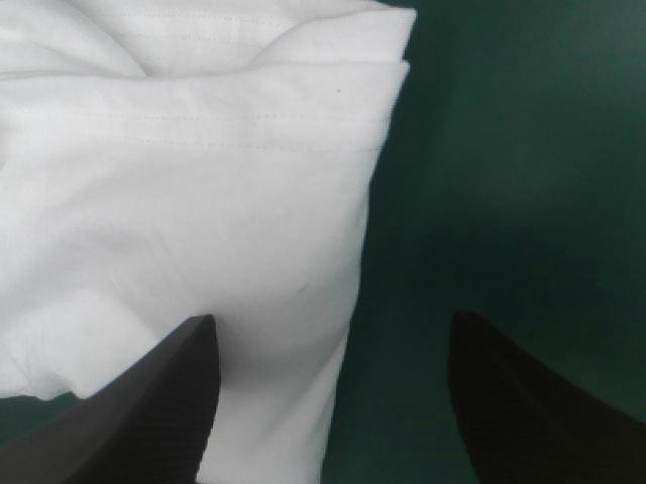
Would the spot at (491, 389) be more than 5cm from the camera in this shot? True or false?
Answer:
True.
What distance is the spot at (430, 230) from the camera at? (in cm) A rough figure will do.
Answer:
15
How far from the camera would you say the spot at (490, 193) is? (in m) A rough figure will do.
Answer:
0.14
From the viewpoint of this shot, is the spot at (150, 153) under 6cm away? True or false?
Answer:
False.
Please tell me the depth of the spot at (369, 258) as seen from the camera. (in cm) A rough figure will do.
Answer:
16
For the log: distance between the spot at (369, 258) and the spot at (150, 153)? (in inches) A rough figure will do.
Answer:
3
